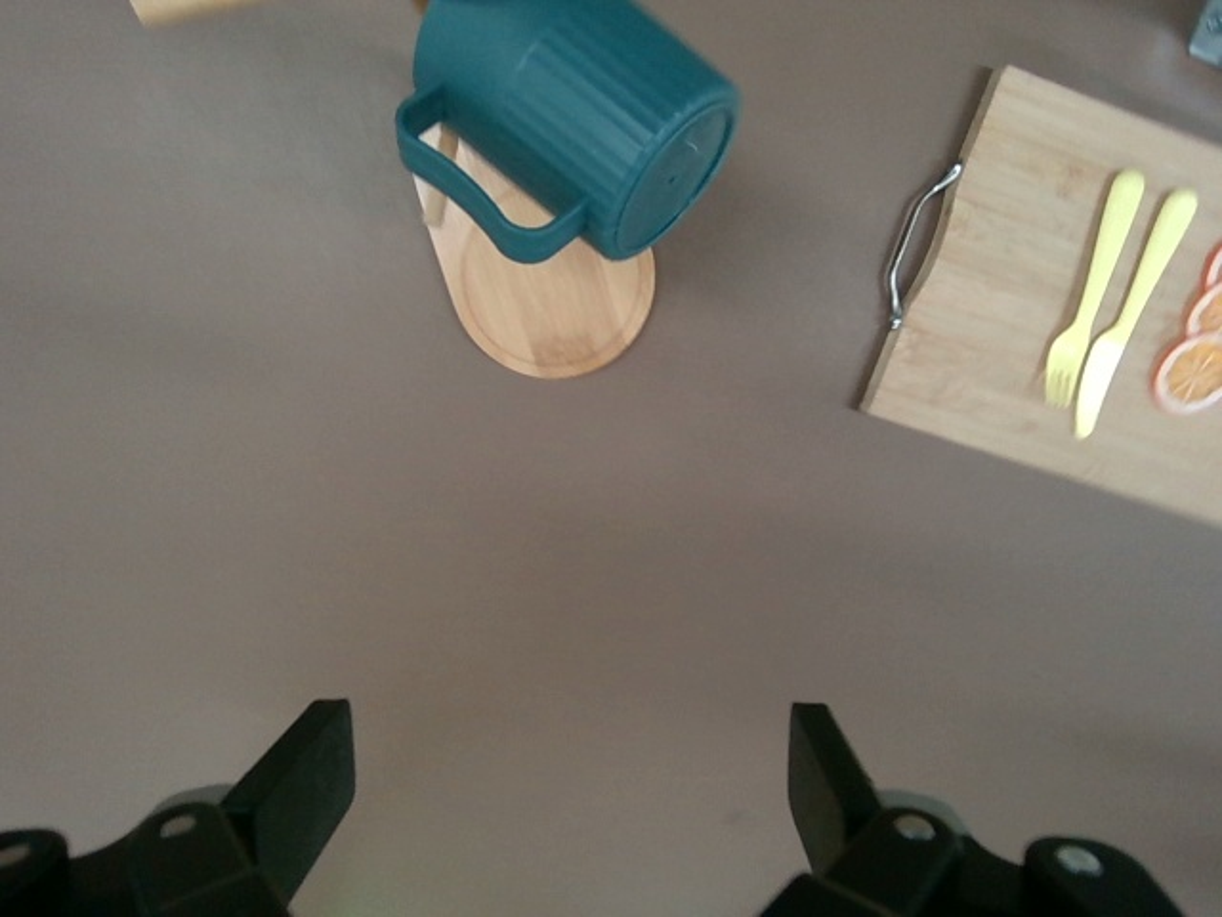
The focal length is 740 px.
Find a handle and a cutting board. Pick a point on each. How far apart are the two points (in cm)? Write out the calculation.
Handle: pixel (1127, 191), depth ~ 49.1 cm
Cutting board: pixel (995, 295), depth ~ 51.1 cm
Offset across the image ~ 10.2 cm
Depth offset = 51.1 - 49.1 = 2.0 cm
Distance = sqrt(offset across the image**2 + depth offset**2) = sqrt(10.2**2 + 2.0**2) = 10.4 cm
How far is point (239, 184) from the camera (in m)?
0.478
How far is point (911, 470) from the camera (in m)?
0.558
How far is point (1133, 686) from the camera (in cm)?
62.1
